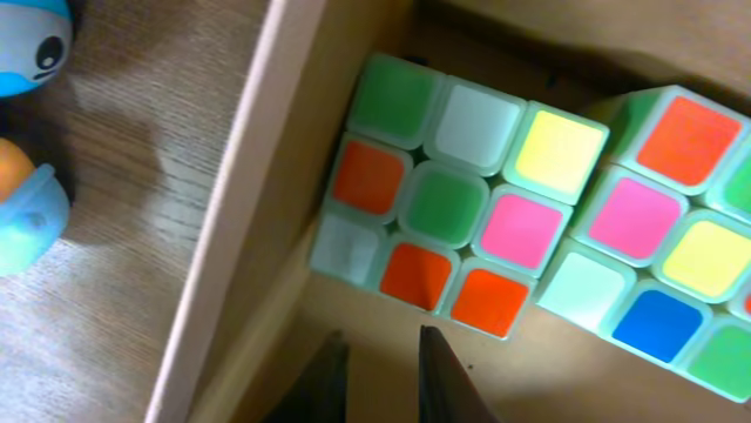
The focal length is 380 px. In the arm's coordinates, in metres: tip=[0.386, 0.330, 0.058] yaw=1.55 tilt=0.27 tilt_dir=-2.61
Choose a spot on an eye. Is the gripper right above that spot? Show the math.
Eye: pixel (51, 52)
Where the gripper would land: (394, 264)
Offset right in the image: about -0.126 m
Offset up in the image: about 0.081 m
Image right, in the arm's axes = (cos(yaw), sin(yaw)) = (cos(1.55), sin(1.55)) = (0.021, 1.000)
Image up, in the arm's axes = (-sin(yaw), cos(yaw)) = (-1.000, 0.021)
Move = offset right * image right + offset up * image up = -0.126 * (0.021, 1.000) + 0.081 * (-1.000, 0.021) = (-0.084, -0.124) m
Goal = tip + move = (0.386, 0.330) + (-0.084, -0.124) = (0.302, 0.206) m
Length of the move = sqrt((-0.084)^2 + (-0.124)^2) = 0.150 m
Lined up (within 0.02 m)? 0.150 >= 0.02, so no
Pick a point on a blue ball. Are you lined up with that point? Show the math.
Blue ball: pixel (35, 19)
Where the gripper would land: (394, 264)
Offset right in the image: about -0.121 m
Offset up in the image: about 0.091 m
Image right, in the arm's axes = (cos(yaw), sin(yaw)) = (cos(1.55), sin(1.55)) = (0.021, 1.000)
Image up, in the arm's axes = (-sin(yaw), cos(yaw)) = (-1.000, 0.021)
Move = offset right * image right + offset up * image up = -0.121 * (0.021, 1.000) + 0.091 * (-1.000, 0.021) = (-0.094, -0.119) m
Goal = tip + move = (0.386, 0.330) + (-0.094, -0.119) = (0.292, 0.211) m
Length of the move = sqrt((-0.094)^2 + (-0.119)^2) = 0.152 m
Lined up (within 0.02 m)? 0.152 >= 0.02, so no
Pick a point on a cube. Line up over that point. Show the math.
Cube: pixel (559, 140)
Where the gripper would land: (394, 264)
Offset right in the image: about 0.041 m
Offset up in the image: about 0.051 m
Image right, in the arm's axes = (cos(yaw), sin(yaw)) = (cos(1.55), sin(1.55)) = (0.021, 1.000)
Image up, in the arm's axes = (-sin(yaw), cos(yaw)) = (-1.000, 0.021)
Move = offset right * image right + offset up * image up = 0.041 * (0.021, 1.000) + 0.051 * (-1.000, 0.021) = (-0.050, 0.042) m
Goal = tip + move = (0.386, 0.330) + (-0.050, 0.042) = (0.336, 0.372) m
Length of the move = sqrt((-0.050)^2 + 0.042^2) = 0.065 m
Lined up already (within 0.02 m)? 0.065 >= 0.02, so no
